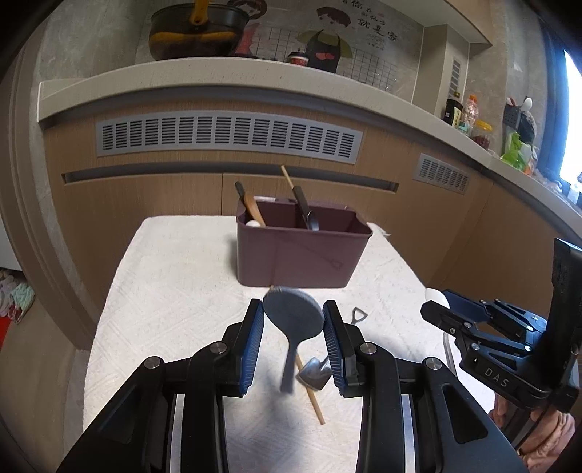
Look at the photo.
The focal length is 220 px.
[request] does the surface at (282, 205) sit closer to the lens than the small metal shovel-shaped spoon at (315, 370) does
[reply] No.
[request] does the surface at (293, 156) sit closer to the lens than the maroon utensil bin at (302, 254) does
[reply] No.
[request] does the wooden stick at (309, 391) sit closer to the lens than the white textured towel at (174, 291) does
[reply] Yes.
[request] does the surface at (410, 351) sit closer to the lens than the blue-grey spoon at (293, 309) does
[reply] No.
